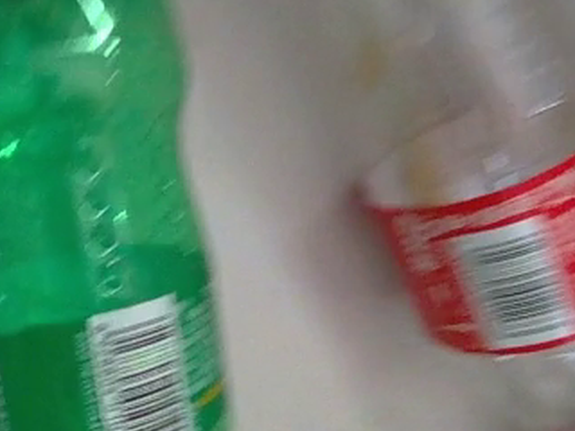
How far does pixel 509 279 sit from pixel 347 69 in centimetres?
7.6

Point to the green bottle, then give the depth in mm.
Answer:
(67, 315), 122 mm

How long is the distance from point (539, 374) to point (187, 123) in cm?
12.3

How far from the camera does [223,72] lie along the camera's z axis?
19.4 cm

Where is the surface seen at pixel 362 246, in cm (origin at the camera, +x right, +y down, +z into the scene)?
(2.2, 1.0, 22.3)

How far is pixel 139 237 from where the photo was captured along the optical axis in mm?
129

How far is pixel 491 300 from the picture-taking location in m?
0.184

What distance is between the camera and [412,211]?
0.184 metres

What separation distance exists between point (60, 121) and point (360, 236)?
0.396 feet

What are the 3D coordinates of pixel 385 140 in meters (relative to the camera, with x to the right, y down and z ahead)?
(0.027, -0.021, 0.209)

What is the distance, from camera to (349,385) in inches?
8.93

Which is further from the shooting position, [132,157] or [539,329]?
[539,329]

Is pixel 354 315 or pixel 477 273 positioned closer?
pixel 477 273

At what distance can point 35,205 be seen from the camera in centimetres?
12.1

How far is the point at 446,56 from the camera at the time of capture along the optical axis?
7.34 inches

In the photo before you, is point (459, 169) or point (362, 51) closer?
point (459, 169)

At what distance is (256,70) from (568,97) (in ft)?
0.257

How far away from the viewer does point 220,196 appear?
198mm
